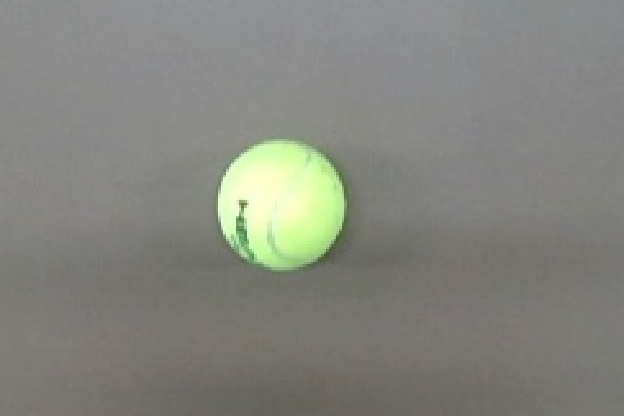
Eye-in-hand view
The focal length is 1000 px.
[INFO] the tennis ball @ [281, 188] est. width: 0.06 meters
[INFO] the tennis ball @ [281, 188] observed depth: 0.49 meters
